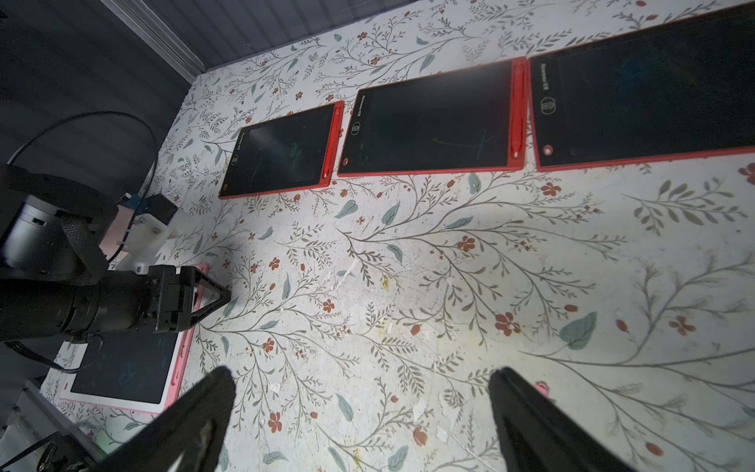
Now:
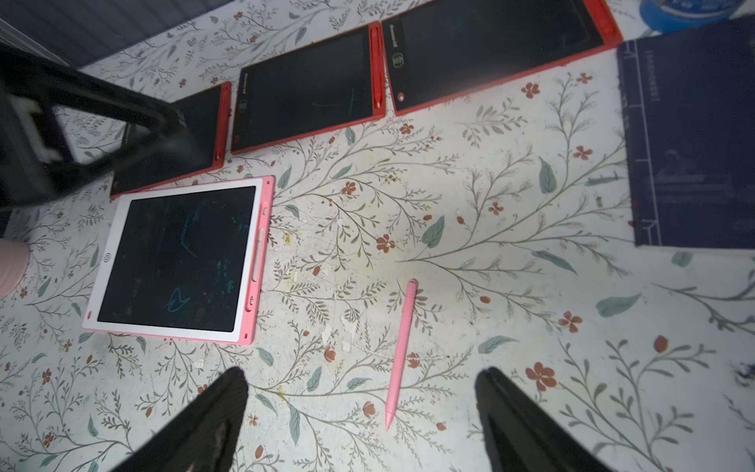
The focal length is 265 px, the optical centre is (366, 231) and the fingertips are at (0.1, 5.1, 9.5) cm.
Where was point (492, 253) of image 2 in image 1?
[672, 386]
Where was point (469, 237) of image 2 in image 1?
[634, 353]
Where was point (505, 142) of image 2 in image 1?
[706, 237]
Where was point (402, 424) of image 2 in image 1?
out of view
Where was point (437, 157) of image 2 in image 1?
[593, 234]
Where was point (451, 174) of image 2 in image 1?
[612, 261]
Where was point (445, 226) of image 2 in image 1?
[597, 327]
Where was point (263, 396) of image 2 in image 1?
[336, 453]
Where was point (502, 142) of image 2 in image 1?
[700, 237]
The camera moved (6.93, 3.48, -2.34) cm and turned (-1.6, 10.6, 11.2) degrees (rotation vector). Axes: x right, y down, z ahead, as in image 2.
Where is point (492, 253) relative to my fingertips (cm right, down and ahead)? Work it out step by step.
In image 1: (672, 386)
Lens distortion: small
With the camera's turn undone = (672, 386) rotated by (1.6, -10.6, -11.2) degrees = (592, 305)
Parallax in x = 592 − 492 = 100 px
Pixels from centre = 592 − 366 = 226 px
Depth = (focal length × move right − pixels from centre × move ahead) / parallax = (265 × 6.93 − 226 × (-2.34)) / 100 = (1836.45 − (-528.84)) / 100 = 2365.29 / 100 = 23.7 cm
Right of the camera ≈ 11.4 cm
Down from the camera ≈ 1.8 cm
From the fingertips = (right, down, depth) − fingertips = (11.4, 1.8, 23.7) − (0.1, 5.1, 9.5) = (11.3, -3.3, 14.2) cm
If I closed now, would that point be between the fingertips? no
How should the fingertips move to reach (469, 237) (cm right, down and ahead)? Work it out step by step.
In image 1: (634, 353)
Lens distortion: small
With the camera's turn undone = (634, 353) rotated by (1.6, -10.6, -11.2) degrees = (562, 286)
Parallax in x = 562 − 469 = 93 px
Pixels from centre = 562 − 366 = 196 px
Depth = (focal length × move right − pixels from centre × move ahead) / parallax = (265 × 6.93 − 196 × (-2.34)) / 93 = (1836.45 − (-458.64)) / 93 = 2295.09 / 93 = 24.7 cm
Right of the camera = (x − centre x) × depth / focal length = (469 − 366) × 24.7 / 265 = 9.6 cm
Down from the camera = (y − centre y) × depth / focal length = (237 − 231) × 24.7 / 265 = 0.6 cm
From the fingertips = (right, down, depth) − fingertips = (9.6, 0.6, 24.7) − (0.1, 5.1, 9.5) = (9.5, -4.5, 15.2) cm
If I closed now, would that point be between the fingertips? no
